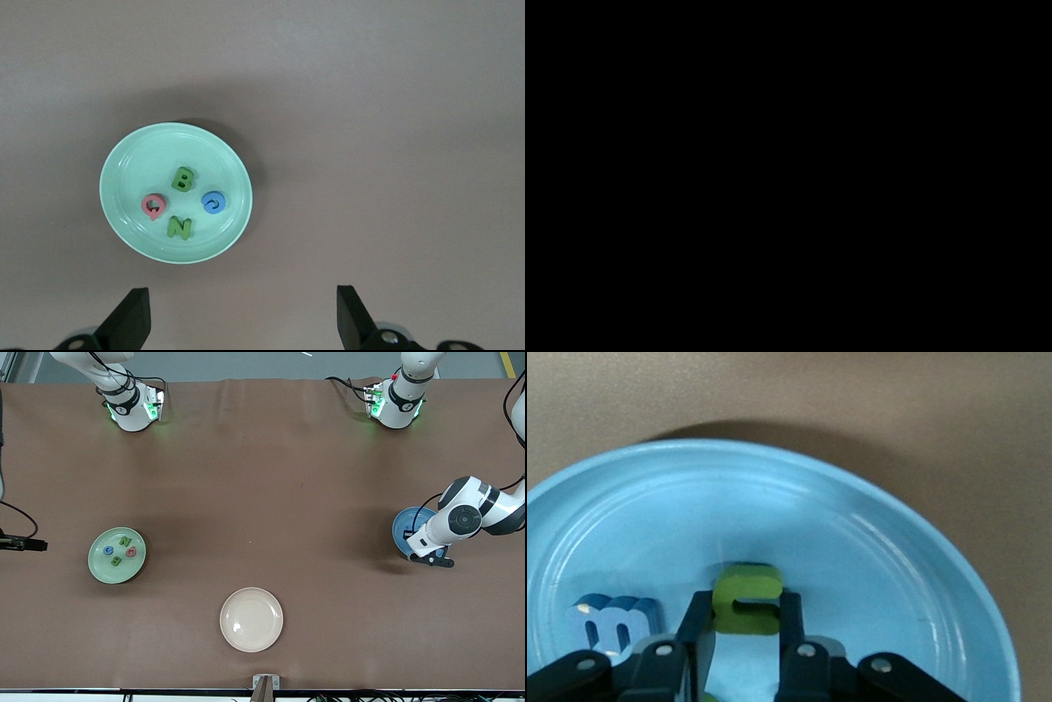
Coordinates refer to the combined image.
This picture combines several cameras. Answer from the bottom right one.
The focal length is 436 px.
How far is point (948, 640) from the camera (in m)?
0.151
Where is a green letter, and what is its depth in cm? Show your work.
Pixel: (747, 599)
Opposite edges: (745, 633), (749, 563)
Size in pixels = √((749 − 745)² + (633 − 563)²) = 70 px
True size ≈ 2.4 cm
Depth = focal length × true size / size in pixels = 436 × 2.4 / 70 = 14.9 cm
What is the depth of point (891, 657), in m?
0.111
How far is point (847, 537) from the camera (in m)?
0.148
